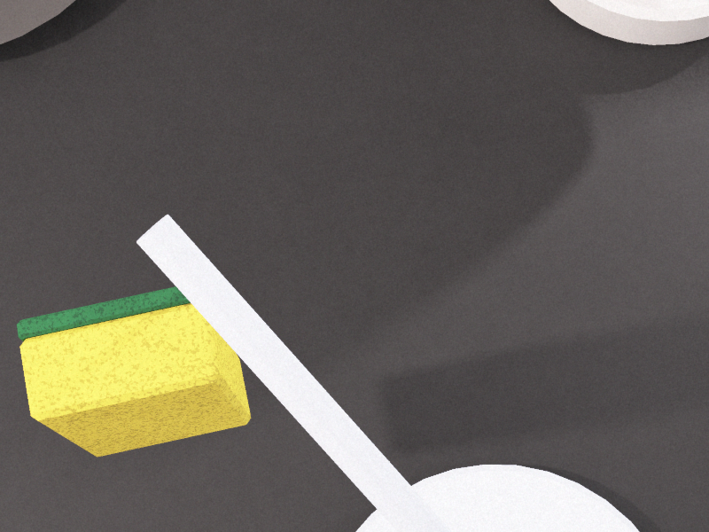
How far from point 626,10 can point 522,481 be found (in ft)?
0.709

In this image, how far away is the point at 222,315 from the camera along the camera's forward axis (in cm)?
41.9

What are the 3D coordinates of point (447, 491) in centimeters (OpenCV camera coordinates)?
(4.0, 9.7, 63.3)

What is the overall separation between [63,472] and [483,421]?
0.188 m

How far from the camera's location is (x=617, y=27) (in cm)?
68.1

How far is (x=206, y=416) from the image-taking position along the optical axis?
19.92 inches

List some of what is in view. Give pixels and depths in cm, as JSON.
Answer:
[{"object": "sponge", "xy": [131, 373], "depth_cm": 45.4}]

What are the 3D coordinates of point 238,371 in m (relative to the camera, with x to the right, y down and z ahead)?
(-0.041, 0.038, 0.529)

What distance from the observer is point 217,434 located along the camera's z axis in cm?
65.8

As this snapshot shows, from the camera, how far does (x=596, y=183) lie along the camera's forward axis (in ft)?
2.231

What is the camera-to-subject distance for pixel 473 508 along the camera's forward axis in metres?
0.631

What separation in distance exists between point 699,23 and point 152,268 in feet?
0.896

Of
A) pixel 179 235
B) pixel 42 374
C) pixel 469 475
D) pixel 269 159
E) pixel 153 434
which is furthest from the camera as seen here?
pixel 269 159

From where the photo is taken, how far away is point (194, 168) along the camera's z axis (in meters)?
0.690

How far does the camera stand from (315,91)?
0.697 metres

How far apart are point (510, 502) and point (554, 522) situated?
0.020 meters

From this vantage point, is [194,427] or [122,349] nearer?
[122,349]

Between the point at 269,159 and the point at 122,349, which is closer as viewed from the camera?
the point at 122,349
